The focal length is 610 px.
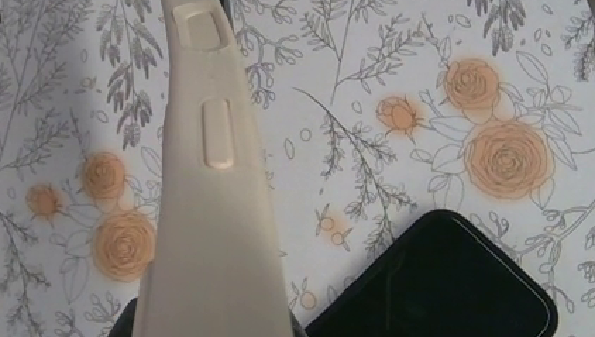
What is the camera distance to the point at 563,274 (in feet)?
1.04

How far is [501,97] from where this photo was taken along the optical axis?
0.33m

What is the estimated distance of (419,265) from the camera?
1.025ft

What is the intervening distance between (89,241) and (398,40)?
0.20 m

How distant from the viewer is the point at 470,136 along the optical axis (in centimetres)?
32.6

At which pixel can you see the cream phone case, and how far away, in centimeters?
[215,196], 6.8 centimeters

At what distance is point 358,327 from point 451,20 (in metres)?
0.16

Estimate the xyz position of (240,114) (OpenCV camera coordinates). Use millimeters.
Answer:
(-8, -7, 82)

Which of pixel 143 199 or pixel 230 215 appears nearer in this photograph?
pixel 230 215

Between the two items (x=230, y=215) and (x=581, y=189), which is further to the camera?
(x=581, y=189)

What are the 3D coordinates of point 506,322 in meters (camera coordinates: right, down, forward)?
(0.094, 0.069, 0.307)

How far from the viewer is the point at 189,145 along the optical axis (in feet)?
0.25

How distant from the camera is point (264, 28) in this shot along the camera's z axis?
13.28 inches

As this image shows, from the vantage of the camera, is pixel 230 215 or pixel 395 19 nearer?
pixel 230 215

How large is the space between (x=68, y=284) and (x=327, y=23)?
204 mm

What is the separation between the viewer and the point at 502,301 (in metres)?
0.31

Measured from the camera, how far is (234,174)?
7.2 centimetres

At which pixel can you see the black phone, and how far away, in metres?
[440, 323], 0.309 metres

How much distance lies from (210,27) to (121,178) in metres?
0.24
